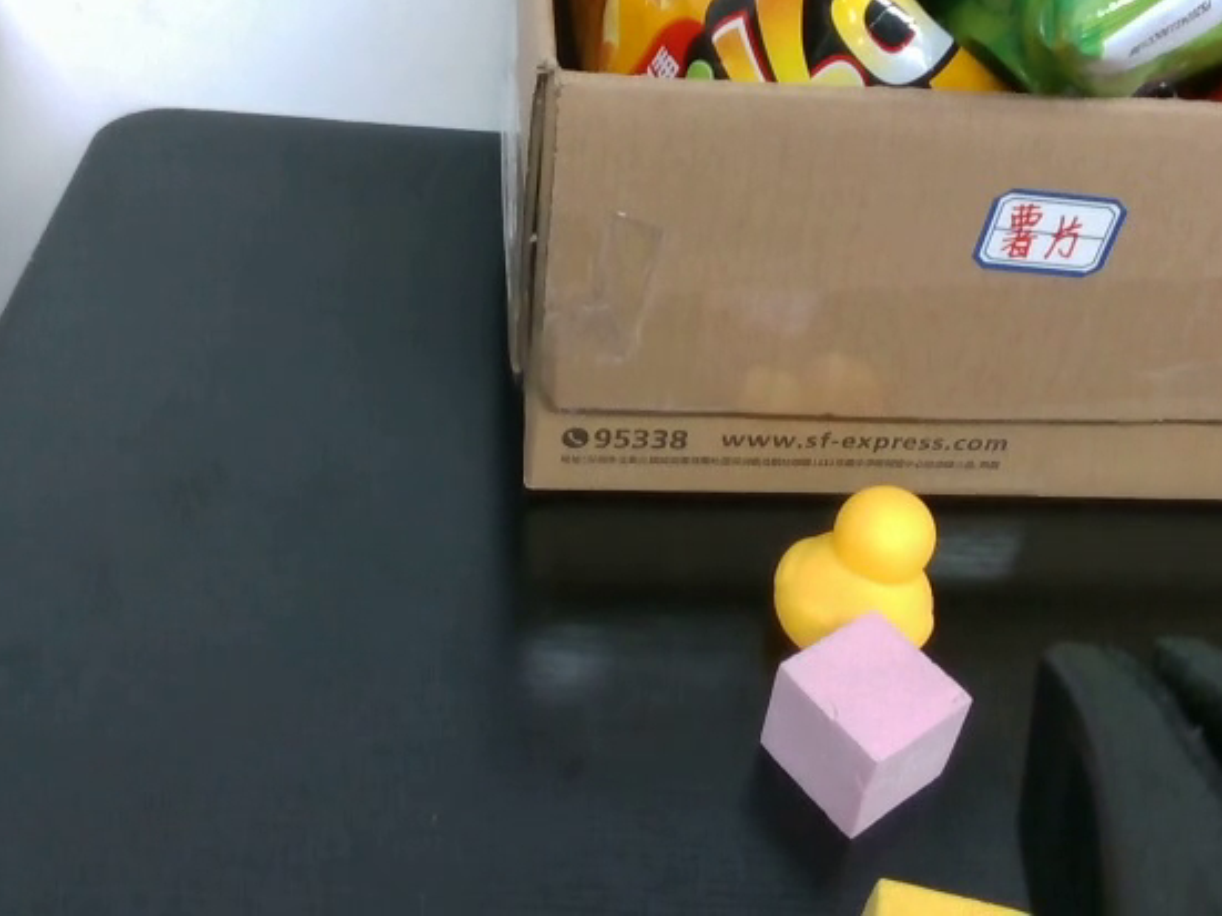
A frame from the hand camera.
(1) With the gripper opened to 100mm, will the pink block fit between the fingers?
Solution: yes
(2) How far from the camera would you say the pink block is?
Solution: approx. 346mm
